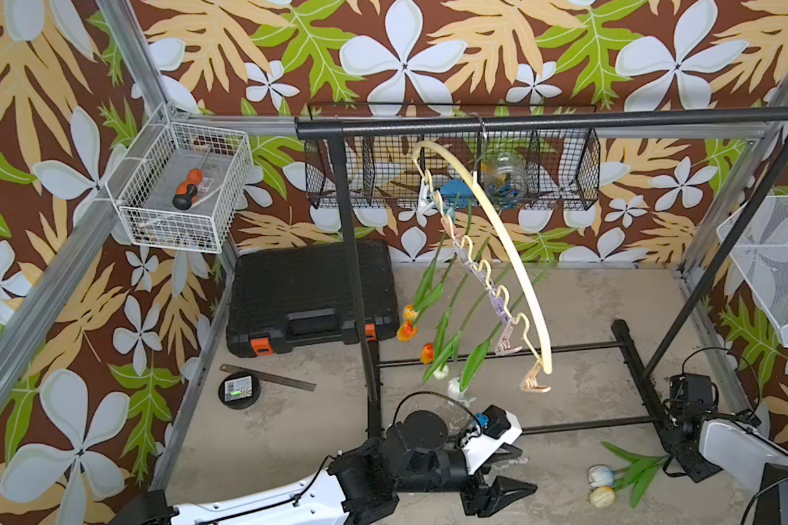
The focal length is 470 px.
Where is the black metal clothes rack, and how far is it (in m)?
(337, 130), 0.502 m
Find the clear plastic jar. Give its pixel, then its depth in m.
(506, 187), 0.979 m
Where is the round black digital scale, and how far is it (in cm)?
(238, 391), 97.9 cm
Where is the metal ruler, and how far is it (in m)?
(279, 380), 1.018 m
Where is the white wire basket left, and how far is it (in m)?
(179, 187), 0.814 m
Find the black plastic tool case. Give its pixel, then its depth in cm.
(289, 302), 107.3 cm
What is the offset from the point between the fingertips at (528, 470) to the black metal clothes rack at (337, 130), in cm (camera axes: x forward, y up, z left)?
-18.2, 42.1, 23.8
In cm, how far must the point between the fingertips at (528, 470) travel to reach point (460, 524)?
23.1
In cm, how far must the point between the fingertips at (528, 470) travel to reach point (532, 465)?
23.2
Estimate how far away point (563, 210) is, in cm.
114.0
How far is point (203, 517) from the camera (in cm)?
46.0
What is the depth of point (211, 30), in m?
0.828
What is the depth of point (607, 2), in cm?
79.5
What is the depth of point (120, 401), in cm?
82.5
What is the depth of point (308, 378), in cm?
102.6
